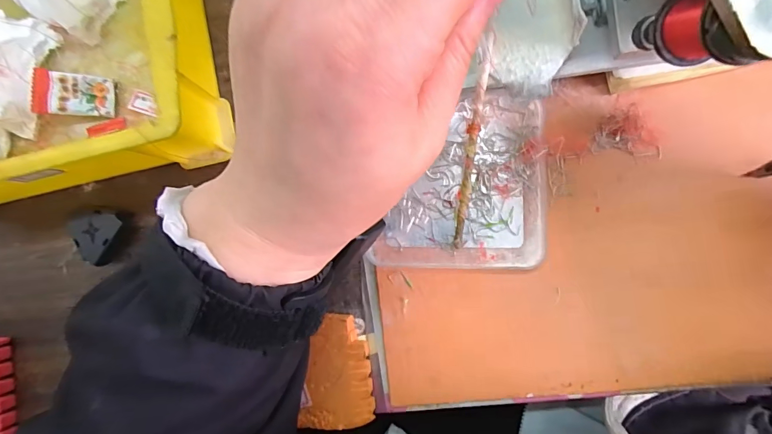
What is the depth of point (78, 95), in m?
0.275
